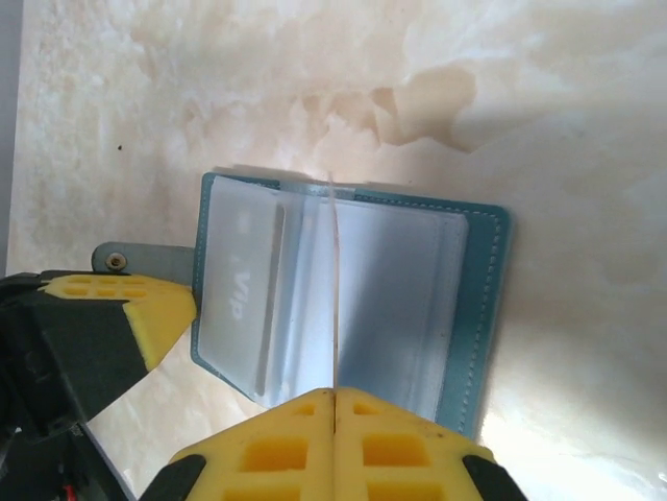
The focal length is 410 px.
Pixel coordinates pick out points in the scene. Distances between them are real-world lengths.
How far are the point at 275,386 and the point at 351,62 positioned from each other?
13.6cm

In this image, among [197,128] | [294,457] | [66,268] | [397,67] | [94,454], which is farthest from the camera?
[66,268]

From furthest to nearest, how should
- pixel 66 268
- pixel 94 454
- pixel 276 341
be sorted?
pixel 66 268, pixel 94 454, pixel 276 341

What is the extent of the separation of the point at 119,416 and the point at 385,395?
24.5cm

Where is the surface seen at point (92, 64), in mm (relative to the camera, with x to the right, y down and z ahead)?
(-190, -150, 319)

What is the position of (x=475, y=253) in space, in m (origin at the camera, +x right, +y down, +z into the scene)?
(0.042, -0.001, 0.121)

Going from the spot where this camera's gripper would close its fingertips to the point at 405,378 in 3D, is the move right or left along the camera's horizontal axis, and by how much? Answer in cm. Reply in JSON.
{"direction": "right", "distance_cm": 2.3}

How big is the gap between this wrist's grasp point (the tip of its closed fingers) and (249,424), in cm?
2.5

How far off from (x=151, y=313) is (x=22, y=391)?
0.184ft

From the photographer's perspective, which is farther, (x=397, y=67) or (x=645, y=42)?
(x=397, y=67)

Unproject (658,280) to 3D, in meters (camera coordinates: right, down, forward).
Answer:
(0.080, 0.006, 0.100)

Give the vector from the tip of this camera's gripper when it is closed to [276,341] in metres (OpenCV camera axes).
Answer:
(-0.025, 0.002, 0.081)

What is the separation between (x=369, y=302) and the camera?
0.144 metres

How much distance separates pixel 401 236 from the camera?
0.135 meters

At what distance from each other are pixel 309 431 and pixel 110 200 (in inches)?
11.36

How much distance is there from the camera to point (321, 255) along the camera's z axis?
0.158 meters

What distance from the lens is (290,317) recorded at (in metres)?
0.169

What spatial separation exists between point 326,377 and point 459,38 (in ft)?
0.416

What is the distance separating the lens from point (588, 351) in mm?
109

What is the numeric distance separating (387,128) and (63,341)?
15.4cm

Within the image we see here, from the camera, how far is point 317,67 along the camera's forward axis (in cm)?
16.9

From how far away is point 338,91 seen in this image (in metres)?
0.163

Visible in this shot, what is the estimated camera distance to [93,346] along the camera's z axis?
0.173 meters

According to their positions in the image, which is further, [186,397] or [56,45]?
[56,45]

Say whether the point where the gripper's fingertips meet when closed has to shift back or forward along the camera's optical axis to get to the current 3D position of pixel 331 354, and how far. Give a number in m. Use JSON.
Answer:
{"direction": "forward", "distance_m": 0.062}

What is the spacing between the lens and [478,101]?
0.127 metres

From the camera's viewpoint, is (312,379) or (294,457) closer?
(294,457)
